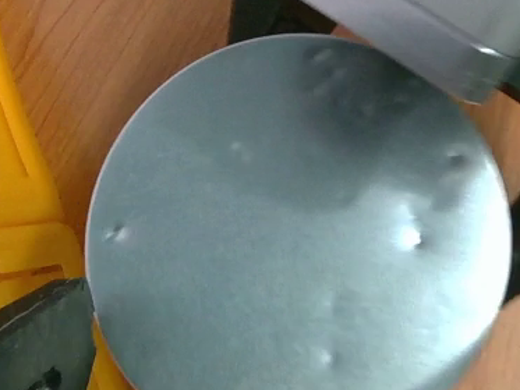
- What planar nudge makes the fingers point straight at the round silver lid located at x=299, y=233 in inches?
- left by 0.4 inches, up by 0.1 inches
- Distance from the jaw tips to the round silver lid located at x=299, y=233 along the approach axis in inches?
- 0.9 inches
